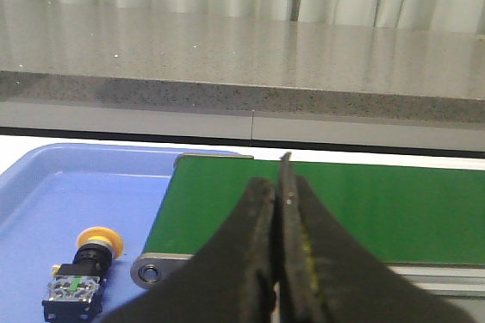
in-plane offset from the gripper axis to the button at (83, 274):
5.6in to the left, 6.3in down
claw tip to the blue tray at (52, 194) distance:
16.9in
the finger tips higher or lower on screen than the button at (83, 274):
higher
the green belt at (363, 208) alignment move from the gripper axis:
3.1in to the right, 5.5in down
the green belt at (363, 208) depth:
14.5in
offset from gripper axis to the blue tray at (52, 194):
9.4in to the left, 7.0in down
